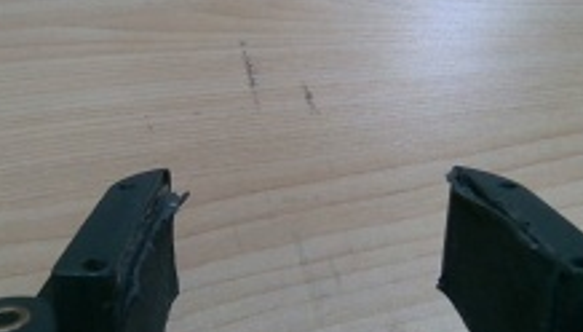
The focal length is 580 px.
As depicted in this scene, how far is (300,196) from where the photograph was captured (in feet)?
0.66

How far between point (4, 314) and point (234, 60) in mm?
187

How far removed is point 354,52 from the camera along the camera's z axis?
252 millimetres

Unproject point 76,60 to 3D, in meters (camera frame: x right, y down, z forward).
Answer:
(-0.089, -0.044, 0.235)

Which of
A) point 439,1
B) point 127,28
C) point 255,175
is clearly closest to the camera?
point 255,175

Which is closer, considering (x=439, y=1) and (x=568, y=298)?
(x=568, y=298)

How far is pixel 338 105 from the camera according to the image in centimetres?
23.1

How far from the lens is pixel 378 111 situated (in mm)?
230

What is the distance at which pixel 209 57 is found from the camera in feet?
0.80

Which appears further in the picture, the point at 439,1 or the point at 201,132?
the point at 439,1

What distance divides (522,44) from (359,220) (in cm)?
12.7

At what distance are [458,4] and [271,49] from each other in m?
0.10

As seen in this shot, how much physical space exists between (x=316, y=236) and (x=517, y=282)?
0.11 metres

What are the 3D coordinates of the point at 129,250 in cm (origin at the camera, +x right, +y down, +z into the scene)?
(-2.2, 1.1, 7.6)

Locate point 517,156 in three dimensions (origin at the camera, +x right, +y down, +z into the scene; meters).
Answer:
(0.083, -0.003, 0.221)

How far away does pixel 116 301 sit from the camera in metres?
0.07

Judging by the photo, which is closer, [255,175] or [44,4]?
[255,175]

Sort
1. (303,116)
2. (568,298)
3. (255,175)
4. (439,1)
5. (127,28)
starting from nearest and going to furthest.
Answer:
(568,298) < (255,175) < (303,116) < (127,28) < (439,1)

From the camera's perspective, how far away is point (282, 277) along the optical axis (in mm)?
180

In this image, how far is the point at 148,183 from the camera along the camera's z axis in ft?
0.31

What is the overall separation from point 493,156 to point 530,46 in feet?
0.24

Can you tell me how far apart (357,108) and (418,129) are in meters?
0.03

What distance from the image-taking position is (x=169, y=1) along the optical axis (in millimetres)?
265
